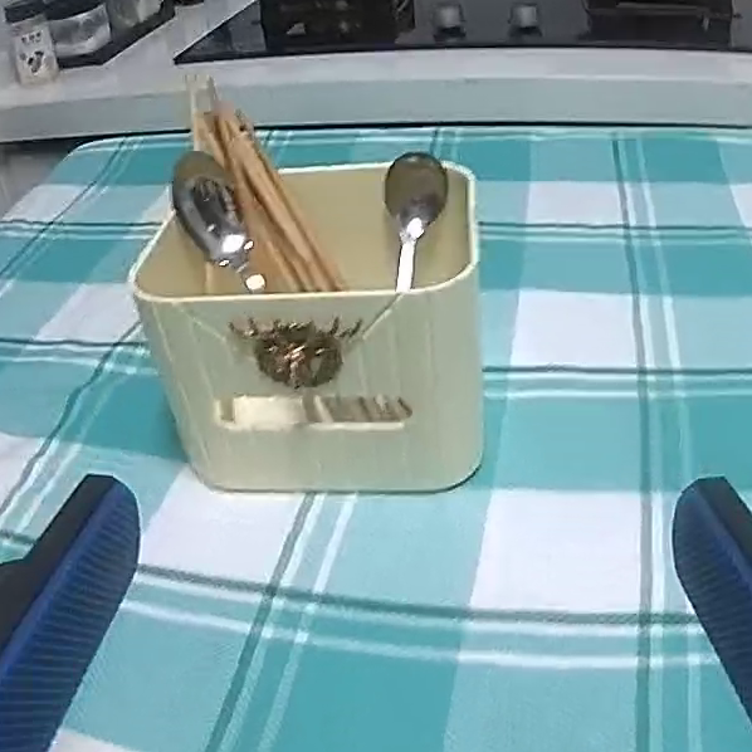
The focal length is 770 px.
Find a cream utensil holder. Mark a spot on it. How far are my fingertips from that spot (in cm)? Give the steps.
Where the fingertips would meet: at (408, 479), depth ≈ 12.9 cm
Cream utensil holder: at (362, 386), depth ≈ 34.4 cm
Ahead = object depth - fingertip depth = 34.4 - 12.9 = 21.5 cm
Right of the fingertips ≈ -1.9 cm
Down from the fingertips ≈ 1.7 cm
Total distance = √(ahead² + right² + down²) = √(21.5² + (-1.9)² + 1.7²) = 21.7 cm
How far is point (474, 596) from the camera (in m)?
0.325
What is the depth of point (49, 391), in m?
0.468
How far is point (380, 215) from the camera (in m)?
0.433
